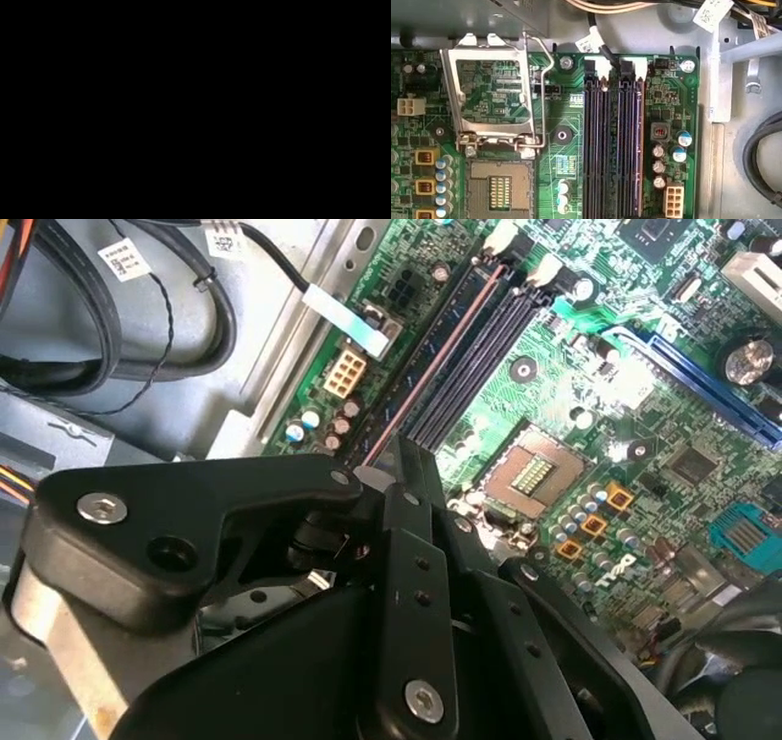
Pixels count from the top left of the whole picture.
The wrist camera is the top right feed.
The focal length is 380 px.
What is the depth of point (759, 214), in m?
0.244
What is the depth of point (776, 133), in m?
0.242
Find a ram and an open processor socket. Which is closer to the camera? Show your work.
Ram: at (638, 145), depth ≈ 20.1 cm
Open processor socket: at (499, 194), depth ≈ 23.0 cm
Depths: 20.1 < 23.0
Closer: ram
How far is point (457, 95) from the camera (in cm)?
21.3
